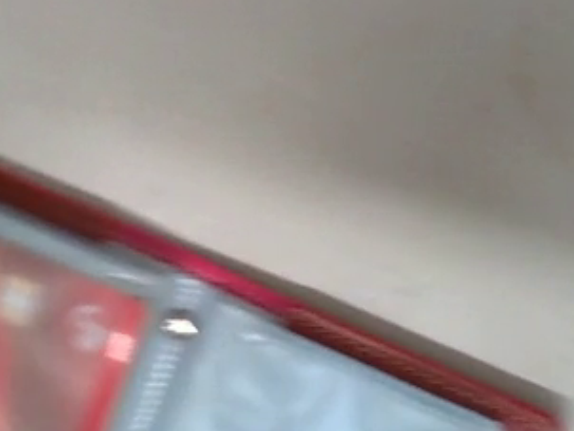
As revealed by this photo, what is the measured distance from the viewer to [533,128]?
147 mm

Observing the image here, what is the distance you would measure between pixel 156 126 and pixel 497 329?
8.0 cm

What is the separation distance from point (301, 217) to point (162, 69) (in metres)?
0.04

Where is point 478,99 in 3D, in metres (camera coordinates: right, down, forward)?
(0.034, -0.021, 0.148)

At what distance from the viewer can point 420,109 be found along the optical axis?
149mm

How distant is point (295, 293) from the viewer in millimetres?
160

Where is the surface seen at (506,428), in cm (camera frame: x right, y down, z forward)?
(4.4, 4.3, 15.8)

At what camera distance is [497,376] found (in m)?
0.16

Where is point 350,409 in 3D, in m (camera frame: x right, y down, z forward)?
(0.013, 0.040, 0.157)

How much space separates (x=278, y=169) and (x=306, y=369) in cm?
4.2

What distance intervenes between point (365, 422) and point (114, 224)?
2.68 inches

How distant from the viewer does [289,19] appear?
14.9 centimetres

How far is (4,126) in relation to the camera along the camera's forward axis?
0.527 feet

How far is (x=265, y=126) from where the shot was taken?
154 millimetres

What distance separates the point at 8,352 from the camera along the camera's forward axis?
15.9cm

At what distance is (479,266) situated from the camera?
0.15 metres

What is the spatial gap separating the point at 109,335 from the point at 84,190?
3.2 centimetres

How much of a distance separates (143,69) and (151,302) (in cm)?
4.9
